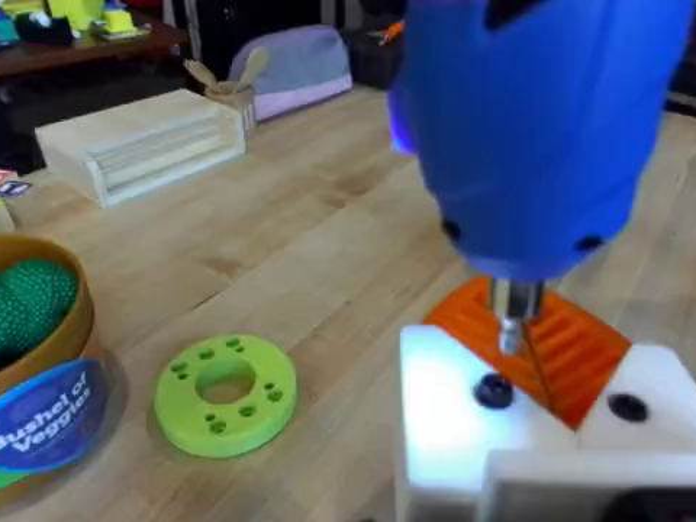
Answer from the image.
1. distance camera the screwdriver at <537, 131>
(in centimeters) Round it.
Somewhere near 8 centimeters.
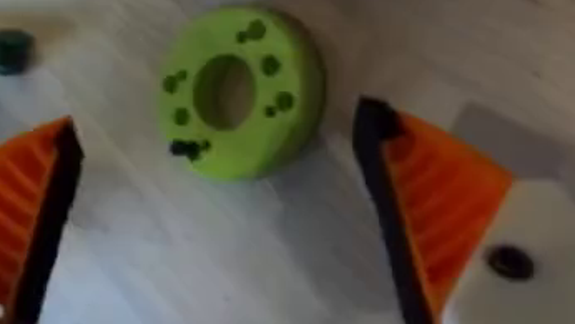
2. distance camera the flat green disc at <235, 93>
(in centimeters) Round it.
Somewhere near 32 centimeters.
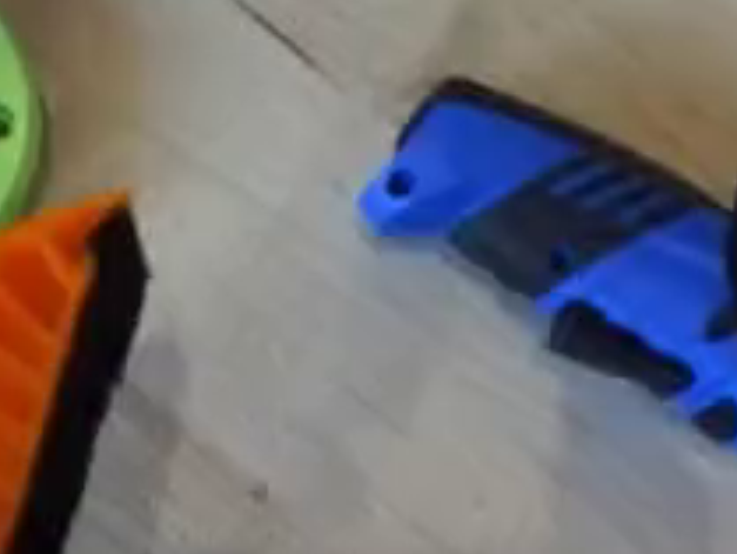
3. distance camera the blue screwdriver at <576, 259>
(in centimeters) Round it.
Somewhere near 29 centimeters.
